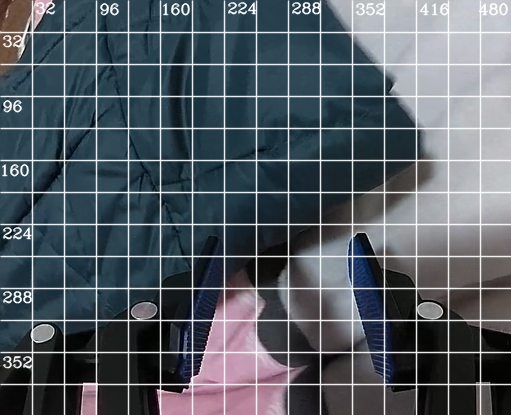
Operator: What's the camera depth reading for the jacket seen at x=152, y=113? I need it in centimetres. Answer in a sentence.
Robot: The jacket seen at x=152, y=113 is at a depth of 15.8 centimetres.
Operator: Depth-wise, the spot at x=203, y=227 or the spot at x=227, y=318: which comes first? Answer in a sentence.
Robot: Looking at the spot at x=203, y=227 and the spot at x=227, y=318, what sits nearer the lens is the spot at x=203, y=227.
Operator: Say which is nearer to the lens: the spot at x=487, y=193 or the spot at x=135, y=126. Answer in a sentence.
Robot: Of the spot at x=487, y=193 and the spot at x=135, y=126, the shallower in depth is the spot at x=487, y=193.
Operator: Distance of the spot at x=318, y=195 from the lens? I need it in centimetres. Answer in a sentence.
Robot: The spot at x=318, y=195 has a depth from the camera of 13.6 centimetres.
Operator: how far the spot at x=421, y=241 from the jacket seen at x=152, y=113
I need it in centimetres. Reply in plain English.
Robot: Straight-line distance, the spot at x=421, y=241 to the jacket seen at x=152, y=113: 13.4 centimetres.
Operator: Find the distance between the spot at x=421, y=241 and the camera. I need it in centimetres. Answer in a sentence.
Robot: The z-distance from the camera to the spot at x=421, y=241 is 13.8 centimetres.
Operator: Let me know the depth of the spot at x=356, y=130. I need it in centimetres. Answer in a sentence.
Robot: The camera is separated from the spot at x=356, y=130 by 12.2 centimetres.
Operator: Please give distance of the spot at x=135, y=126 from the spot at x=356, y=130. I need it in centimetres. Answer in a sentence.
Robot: The Euclidean distance from the spot at x=135, y=126 to the spot at x=356, y=130 measures 10.4 centimetres.
